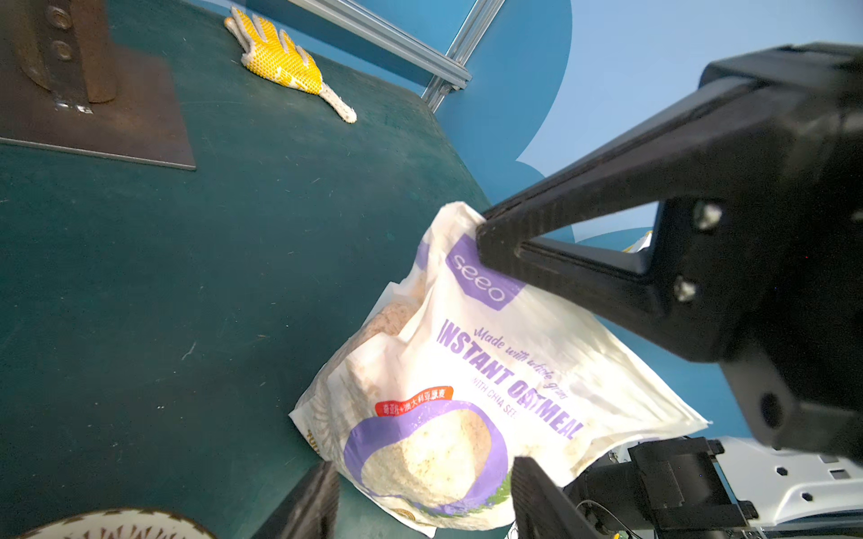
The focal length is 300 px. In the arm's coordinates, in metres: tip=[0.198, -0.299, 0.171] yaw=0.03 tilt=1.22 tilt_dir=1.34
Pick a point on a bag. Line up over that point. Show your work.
Bag: at (467, 396)
Where the gripper would land: (284, 505)
Gap right in the image ≈ 0.027 m
Gap up in the image ≈ 0.027 m
Image right, in the arm's axes = (cos(yaw), sin(yaw)) = (cos(0.03), sin(0.03)) = (1.000, 0.030)
Image up, in the arm's axes = (-sin(yaw), cos(yaw)) = (-0.030, 1.000)
Move = gap right * image right + gap up * image up = 0.027 * (1.000, 0.030) + 0.027 * (-0.030, 1.000) = (0.026, 0.028) m
New position = tip + move = (0.198, -0.299) + (0.026, 0.028) = (0.224, -0.271) m
Distance to move = sqrt(0.026^2 + 0.028^2) = 0.038 m
Lined up before moving (within 0.02 m)? 0.038 >= 0.02, so no
